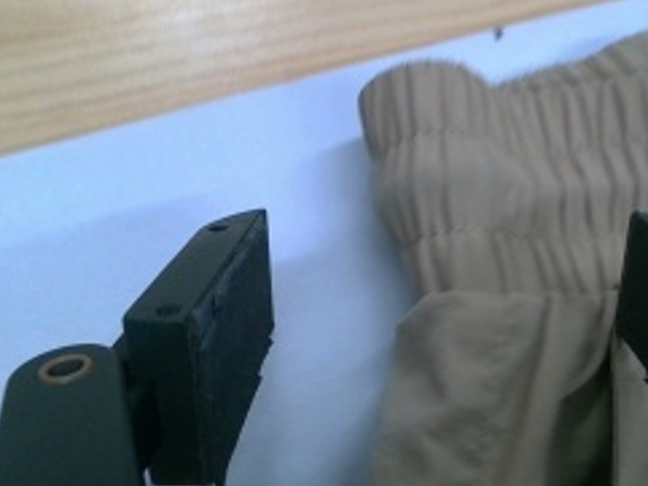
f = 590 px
Operator: Judge whether pixel (625, 33) lies more than 4in away from the camera.
A: No B: Yes
Robot: B
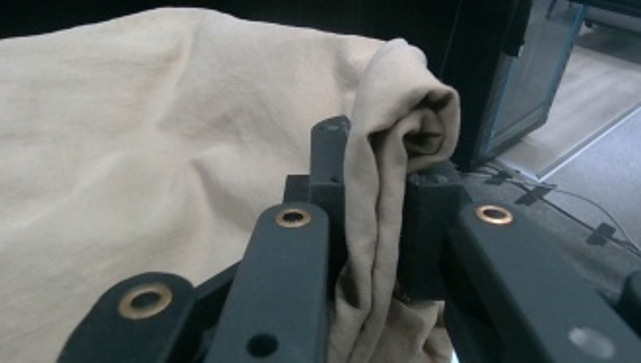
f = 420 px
Operator: Judge whether pixel (573, 173) lies more than 100in away from the camera.
A: Yes B: No
Robot: B
